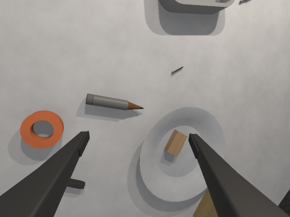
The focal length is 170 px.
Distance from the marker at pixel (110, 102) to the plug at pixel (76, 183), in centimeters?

15.5 cm

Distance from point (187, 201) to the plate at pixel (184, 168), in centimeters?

9.1 cm

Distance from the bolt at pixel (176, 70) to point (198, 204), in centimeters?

32.6 cm

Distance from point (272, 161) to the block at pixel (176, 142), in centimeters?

34.7 cm

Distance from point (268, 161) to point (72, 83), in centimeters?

54.8 cm

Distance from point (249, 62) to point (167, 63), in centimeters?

21.9 cm

